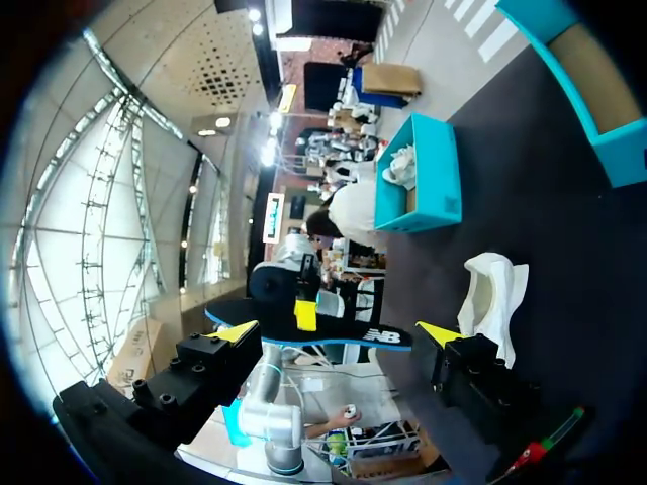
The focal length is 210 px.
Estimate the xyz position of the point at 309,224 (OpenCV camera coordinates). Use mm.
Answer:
(-203, -172, 1528)

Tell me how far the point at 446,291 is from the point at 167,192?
19.625ft

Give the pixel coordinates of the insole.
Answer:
[384, 335]

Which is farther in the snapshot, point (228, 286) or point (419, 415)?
point (228, 286)

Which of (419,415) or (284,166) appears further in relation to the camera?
(284,166)

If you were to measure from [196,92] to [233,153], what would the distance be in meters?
2.518

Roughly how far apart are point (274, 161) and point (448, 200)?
670.4cm

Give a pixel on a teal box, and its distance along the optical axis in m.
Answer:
(421, 171), 0.466 m

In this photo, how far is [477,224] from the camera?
42.1 cm

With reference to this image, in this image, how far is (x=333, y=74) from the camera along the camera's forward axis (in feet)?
15.564

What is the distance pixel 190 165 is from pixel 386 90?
18.196ft

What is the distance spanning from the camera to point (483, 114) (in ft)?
1.153

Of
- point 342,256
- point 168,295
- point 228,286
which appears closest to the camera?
point 342,256

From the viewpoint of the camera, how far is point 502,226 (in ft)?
1.103

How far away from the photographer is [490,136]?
1.132 feet

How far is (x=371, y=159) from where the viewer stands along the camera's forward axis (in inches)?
163.32

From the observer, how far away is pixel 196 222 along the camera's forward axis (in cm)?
521.6

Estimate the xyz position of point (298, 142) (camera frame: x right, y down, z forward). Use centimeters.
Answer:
(-85.2, -229.7, 417.6)

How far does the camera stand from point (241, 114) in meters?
5.042

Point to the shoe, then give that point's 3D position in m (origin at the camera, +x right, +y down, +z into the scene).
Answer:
(495,293), at (0.247, 0.070, 0.261)
